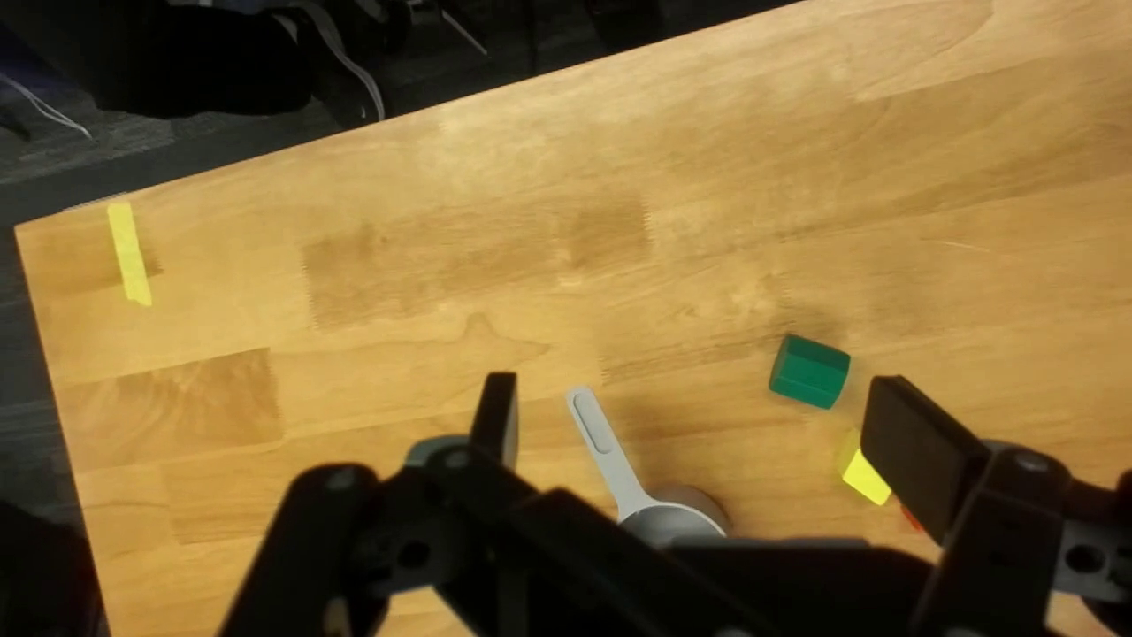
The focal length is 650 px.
The estimated width of the green block is forty-one millimetres.
The depth of the green block is three hundred ninety-two millimetres.
